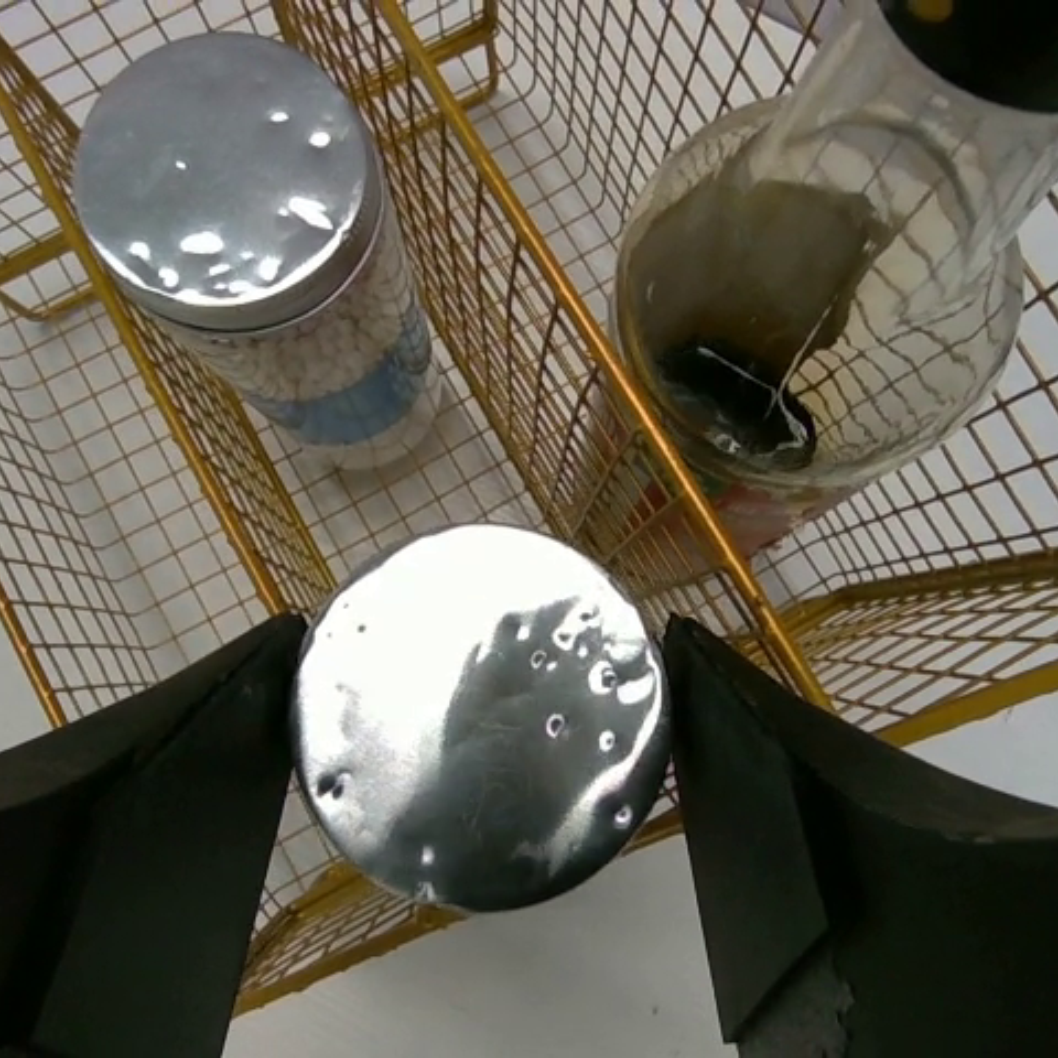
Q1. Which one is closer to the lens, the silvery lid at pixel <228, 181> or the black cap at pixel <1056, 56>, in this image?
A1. the black cap

